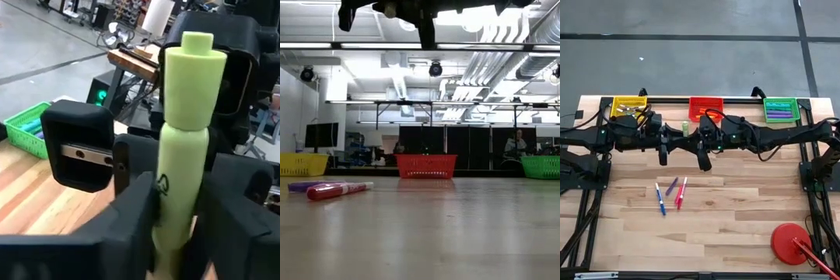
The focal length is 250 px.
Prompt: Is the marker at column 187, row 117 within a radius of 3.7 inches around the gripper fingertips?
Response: Yes.

